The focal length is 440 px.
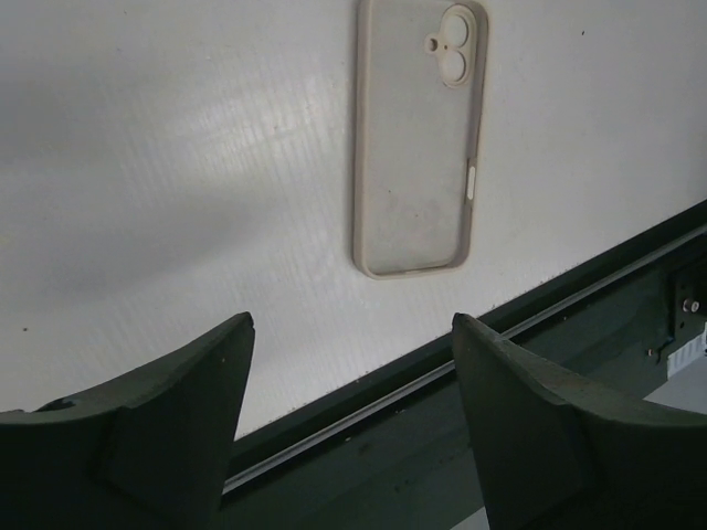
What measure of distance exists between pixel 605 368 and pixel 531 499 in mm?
344

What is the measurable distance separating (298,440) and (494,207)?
0.19 m

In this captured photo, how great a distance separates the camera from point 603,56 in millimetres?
282

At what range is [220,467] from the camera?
113 mm

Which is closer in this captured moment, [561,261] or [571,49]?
[571,49]

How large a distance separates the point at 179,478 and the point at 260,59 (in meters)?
0.18

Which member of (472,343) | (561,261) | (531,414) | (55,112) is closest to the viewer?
(531,414)

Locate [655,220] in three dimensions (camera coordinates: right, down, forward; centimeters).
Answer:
(24.6, -4.2, 35.1)

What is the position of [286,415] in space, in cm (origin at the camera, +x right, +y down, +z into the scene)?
(-4.1, 8.5, 25.6)

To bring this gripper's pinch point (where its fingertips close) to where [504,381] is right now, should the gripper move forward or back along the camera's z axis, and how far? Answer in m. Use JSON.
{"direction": "back", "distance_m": 0.053}

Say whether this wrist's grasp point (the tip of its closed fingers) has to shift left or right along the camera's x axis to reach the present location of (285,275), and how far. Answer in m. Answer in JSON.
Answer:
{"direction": "left", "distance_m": 0.036}

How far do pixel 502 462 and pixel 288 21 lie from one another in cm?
19.9

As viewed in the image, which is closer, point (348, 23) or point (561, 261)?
point (348, 23)

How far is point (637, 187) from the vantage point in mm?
331

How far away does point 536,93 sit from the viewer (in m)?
0.27

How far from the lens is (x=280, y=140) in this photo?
21.2 cm

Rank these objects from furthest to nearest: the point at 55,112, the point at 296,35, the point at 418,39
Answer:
the point at 418,39, the point at 296,35, the point at 55,112

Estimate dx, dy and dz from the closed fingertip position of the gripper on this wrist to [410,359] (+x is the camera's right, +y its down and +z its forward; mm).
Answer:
(37, 40, 135)

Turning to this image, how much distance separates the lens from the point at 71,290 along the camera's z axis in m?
0.19

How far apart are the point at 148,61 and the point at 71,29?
2.8cm

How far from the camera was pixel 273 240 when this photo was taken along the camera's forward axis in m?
0.22

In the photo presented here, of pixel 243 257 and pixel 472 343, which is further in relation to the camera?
pixel 243 257

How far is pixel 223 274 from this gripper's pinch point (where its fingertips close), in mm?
96

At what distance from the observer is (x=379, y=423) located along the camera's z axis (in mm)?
286

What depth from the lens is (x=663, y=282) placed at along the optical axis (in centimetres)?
37.4

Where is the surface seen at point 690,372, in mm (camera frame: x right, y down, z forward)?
(338, 102, 432)

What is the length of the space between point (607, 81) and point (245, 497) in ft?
1.17
